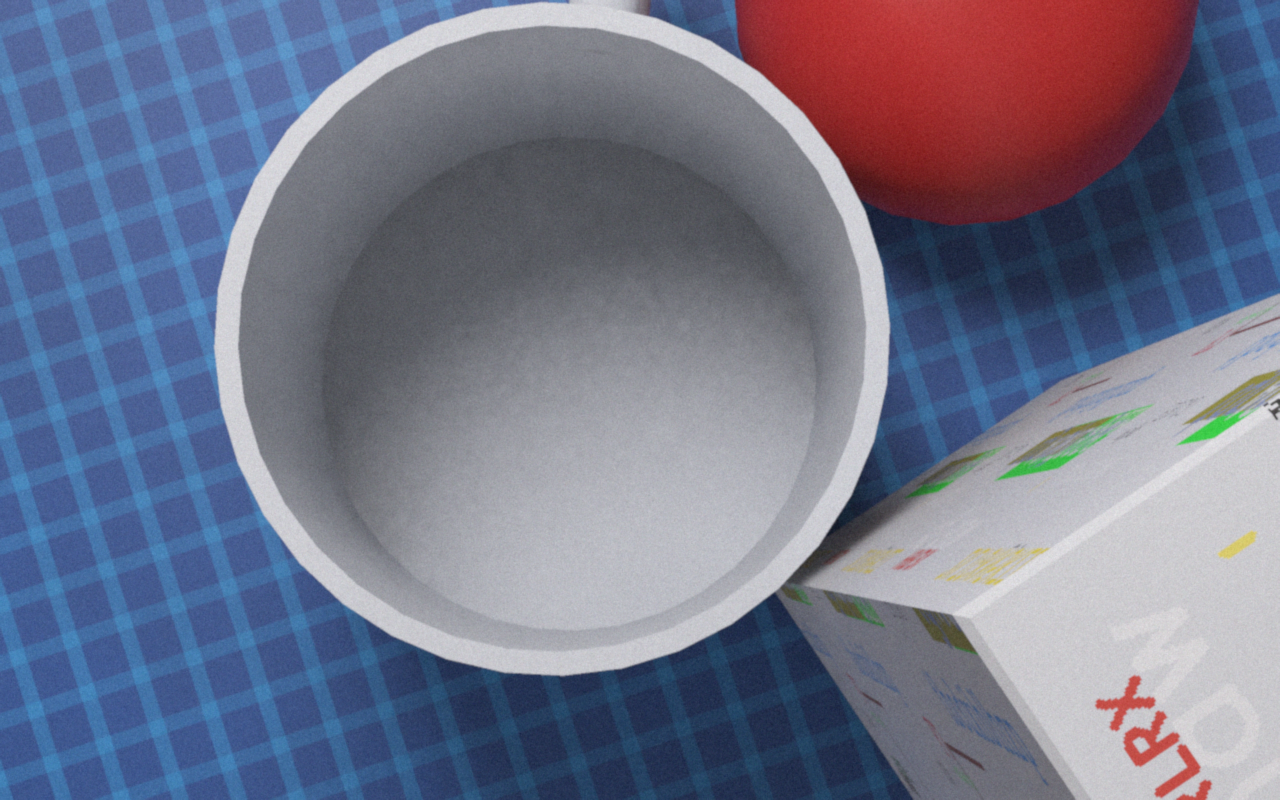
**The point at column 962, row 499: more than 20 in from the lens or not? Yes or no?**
no

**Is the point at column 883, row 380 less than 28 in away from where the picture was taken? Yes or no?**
yes

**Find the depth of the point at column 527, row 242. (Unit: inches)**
17.3

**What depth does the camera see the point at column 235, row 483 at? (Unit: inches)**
17.4

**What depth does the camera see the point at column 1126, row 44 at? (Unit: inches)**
15.3

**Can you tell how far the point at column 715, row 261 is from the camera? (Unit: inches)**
17.3

